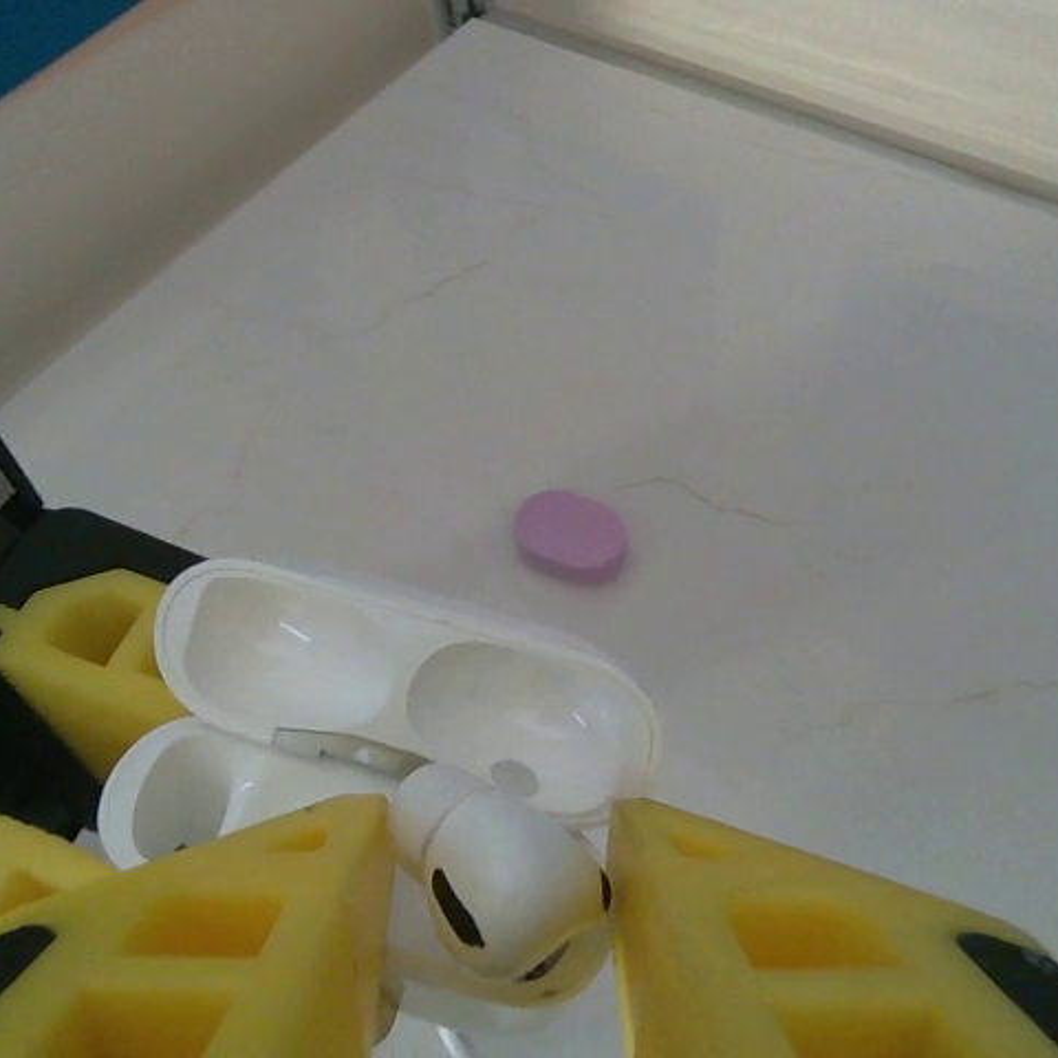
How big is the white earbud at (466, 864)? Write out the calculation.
Actual size ≈ 2.2 cm
Endpoints: (390, 815), (575, 935)
Apparent size = sqrt((575 - 390)^2 + (935 - 815)^2) = 221 px
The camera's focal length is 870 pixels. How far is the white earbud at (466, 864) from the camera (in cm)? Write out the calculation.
Depth = focal length * actual size / apparent size = 870 * 2.2 / 221 = 8.7 cm
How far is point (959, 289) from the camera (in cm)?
51.1
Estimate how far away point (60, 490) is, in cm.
54.7
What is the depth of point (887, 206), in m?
0.55
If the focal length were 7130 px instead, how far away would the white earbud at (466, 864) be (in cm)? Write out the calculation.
Depth = focal length * actual size / apparent size = 7130 * 2.2 / 221 = 71.0 cm
